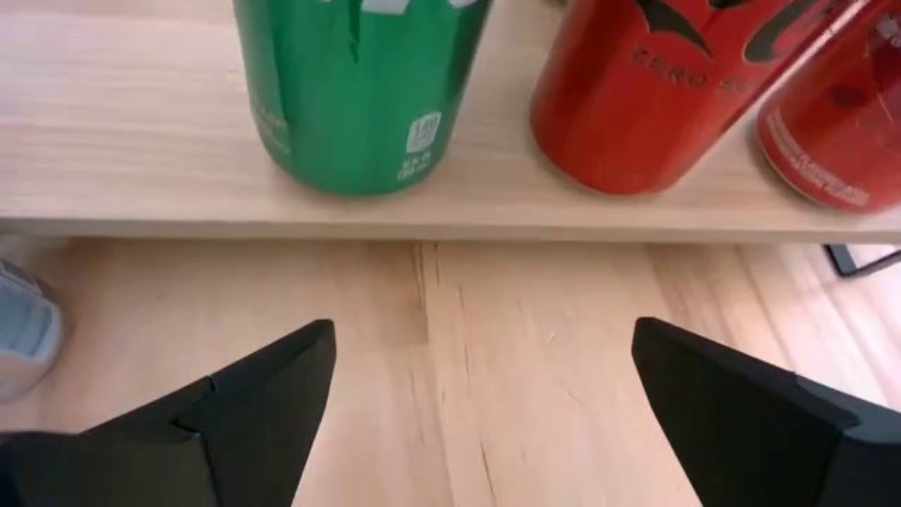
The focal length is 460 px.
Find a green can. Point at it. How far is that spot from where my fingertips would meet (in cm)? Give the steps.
Where the fingertips would meet: pixel (491, 335), depth ≈ 10.9 cm
Green can: pixel (358, 64), depth ≈ 10.6 cm
Forward = object depth - fingertip depth = 10.6 - 10.9 = -0.3 cm
Right of the fingertips ≈ -3.1 cm
Down from the fingertips ≈ -6.3 cm
Distance = sqrt(forward^2 + right^2 + down^2) = sqrt((-0.3)^2 + (-3.1)^2 + (-6.3)^2) = 7.0 cm
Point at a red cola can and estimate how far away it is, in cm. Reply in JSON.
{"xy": [662, 68], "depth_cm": 11.9}
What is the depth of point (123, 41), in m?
0.176
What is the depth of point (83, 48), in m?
0.172
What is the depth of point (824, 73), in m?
0.161
